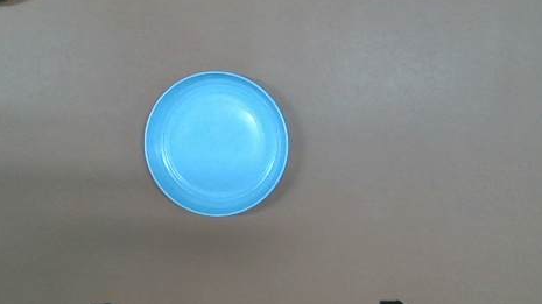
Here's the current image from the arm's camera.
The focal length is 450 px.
**I'm about to grab the blue plate. How wide is it? Answer in cm.**
19.5 cm

**camera to the blue plate distance pls
Answer in cm.**
63.4 cm

